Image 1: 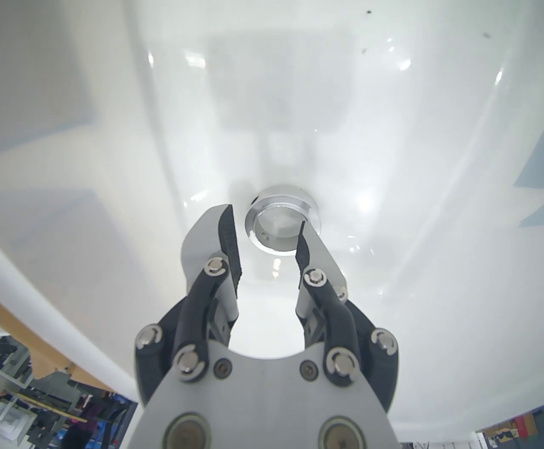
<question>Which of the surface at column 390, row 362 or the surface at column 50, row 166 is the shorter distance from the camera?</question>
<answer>surface at column 390, row 362</answer>
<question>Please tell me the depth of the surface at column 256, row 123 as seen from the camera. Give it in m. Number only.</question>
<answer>0.109</answer>
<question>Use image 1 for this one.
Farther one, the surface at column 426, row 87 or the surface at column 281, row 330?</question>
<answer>surface at column 281, row 330</answer>
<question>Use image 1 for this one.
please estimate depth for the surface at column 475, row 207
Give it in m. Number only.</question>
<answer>0.120</answer>
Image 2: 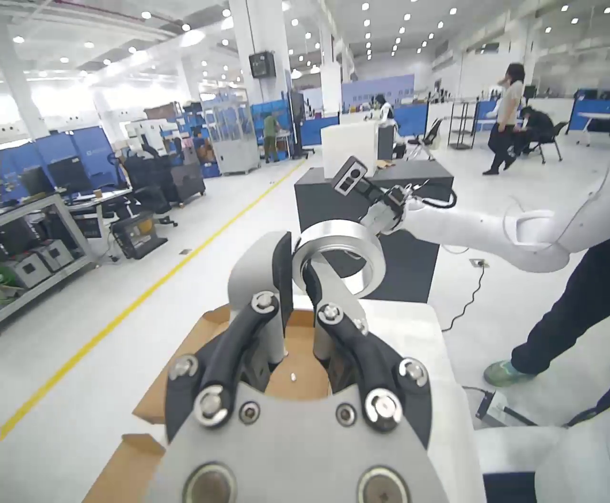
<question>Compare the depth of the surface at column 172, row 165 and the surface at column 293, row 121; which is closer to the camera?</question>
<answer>surface at column 172, row 165</answer>
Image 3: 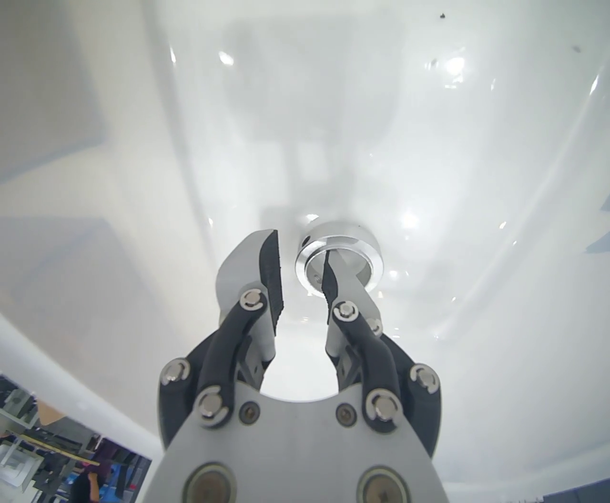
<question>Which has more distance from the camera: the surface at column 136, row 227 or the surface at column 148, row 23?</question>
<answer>surface at column 136, row 227</answer>
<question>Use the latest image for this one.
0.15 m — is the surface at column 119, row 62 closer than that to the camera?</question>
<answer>Yes.</answer>
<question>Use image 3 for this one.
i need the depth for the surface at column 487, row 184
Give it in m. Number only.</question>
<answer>0.103</answer>
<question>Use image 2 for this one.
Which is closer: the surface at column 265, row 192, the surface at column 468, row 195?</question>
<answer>surface at column 468, row 195</answer>
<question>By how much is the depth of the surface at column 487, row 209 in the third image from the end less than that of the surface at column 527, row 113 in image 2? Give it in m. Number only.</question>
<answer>3.798</answer>
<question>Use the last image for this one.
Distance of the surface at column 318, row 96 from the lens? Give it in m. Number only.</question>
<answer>0.090</answer>
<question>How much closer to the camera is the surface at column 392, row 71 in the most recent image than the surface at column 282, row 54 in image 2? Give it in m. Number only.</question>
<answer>4.772</answer>
